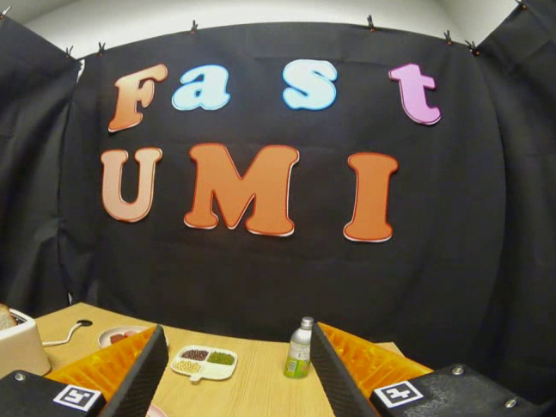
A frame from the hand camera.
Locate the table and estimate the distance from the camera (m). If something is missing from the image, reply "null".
x=249, y=408, 0.429 metres
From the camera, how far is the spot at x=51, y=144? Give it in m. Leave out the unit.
0.977
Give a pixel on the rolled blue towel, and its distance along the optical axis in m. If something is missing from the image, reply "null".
null
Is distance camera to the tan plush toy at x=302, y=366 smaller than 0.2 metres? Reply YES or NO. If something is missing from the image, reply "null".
null
